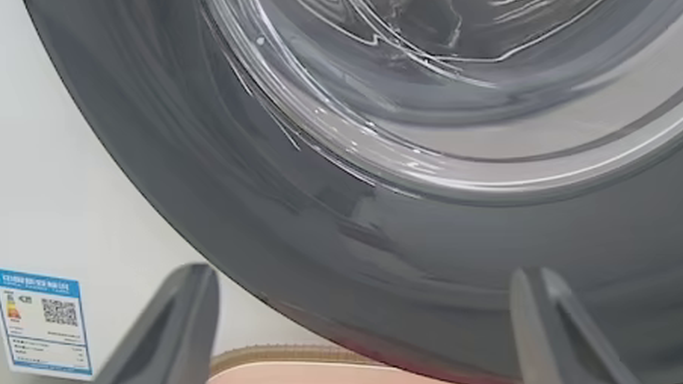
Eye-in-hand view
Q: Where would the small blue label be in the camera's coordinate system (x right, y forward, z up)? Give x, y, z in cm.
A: -24.3, 52.5, -6.0
